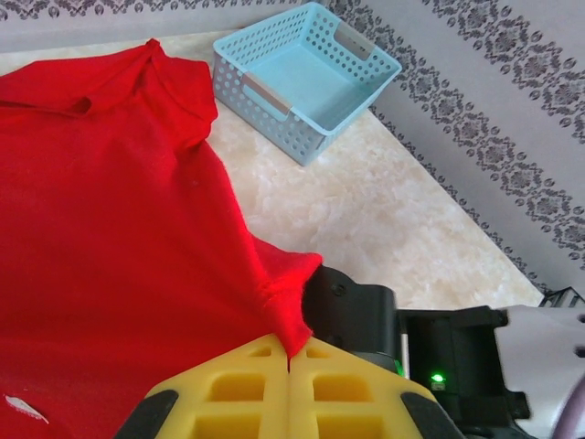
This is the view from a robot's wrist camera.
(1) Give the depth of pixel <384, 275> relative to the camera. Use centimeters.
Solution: about 48.6 cm
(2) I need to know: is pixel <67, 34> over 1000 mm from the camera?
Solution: no
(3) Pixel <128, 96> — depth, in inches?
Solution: about 18.5 in
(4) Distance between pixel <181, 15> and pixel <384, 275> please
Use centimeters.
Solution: about 52.7 cm
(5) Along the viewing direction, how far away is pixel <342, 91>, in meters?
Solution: about 0.676 m
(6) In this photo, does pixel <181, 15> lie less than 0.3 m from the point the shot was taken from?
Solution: no
